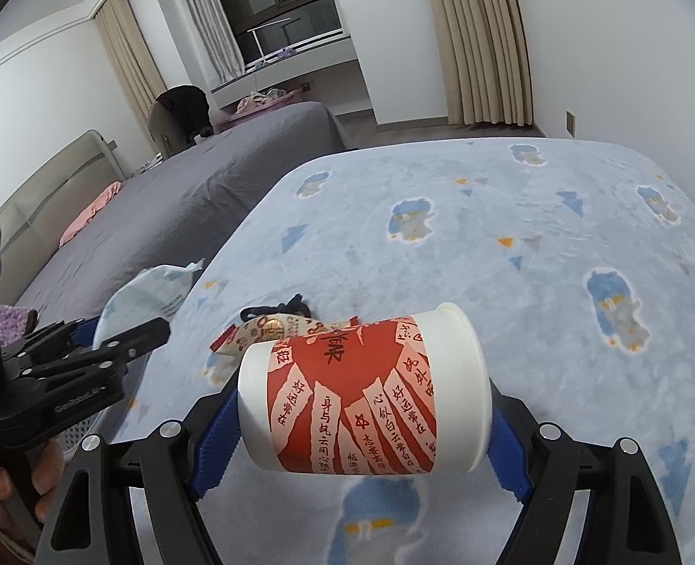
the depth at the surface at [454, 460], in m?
Approximately 0.084 m
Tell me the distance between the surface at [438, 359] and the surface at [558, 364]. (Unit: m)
Approximately 0.140 m
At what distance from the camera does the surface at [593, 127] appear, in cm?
Approximately 66.0 cm
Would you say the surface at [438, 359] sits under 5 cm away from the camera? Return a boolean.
False
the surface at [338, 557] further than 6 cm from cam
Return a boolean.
True
